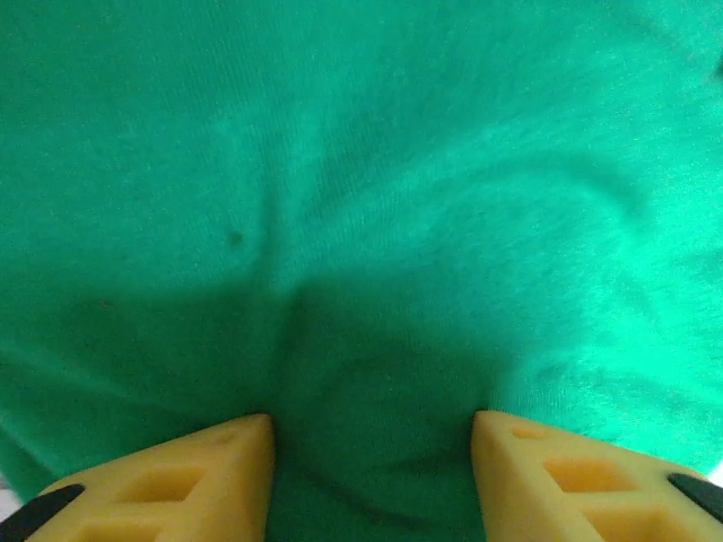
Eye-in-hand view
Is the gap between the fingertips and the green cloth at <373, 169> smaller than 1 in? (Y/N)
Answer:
N
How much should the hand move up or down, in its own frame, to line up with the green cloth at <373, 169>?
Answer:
up 2.1 in
